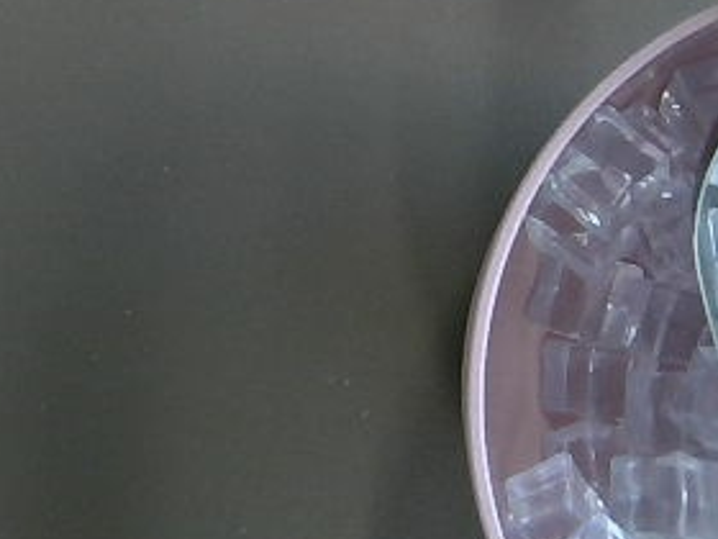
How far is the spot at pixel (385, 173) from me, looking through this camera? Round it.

I'd estimate 36 cm.

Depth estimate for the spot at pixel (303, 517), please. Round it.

About 36 cm.

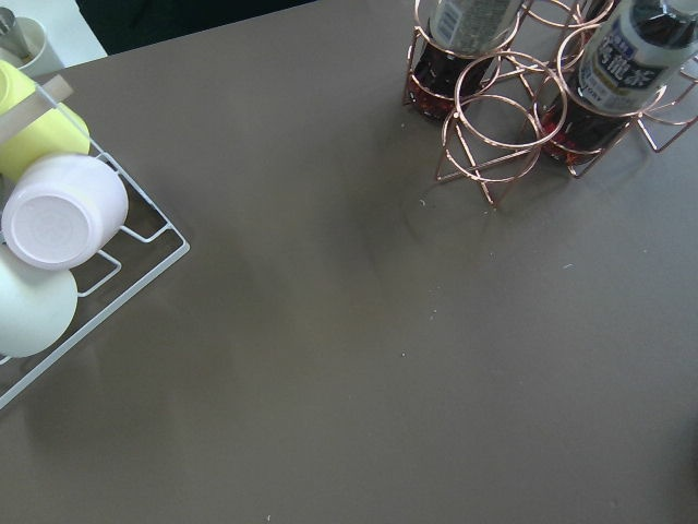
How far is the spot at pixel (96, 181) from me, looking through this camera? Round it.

I'd estimate 35 cm.

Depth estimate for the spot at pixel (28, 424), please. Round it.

About 44 cm.

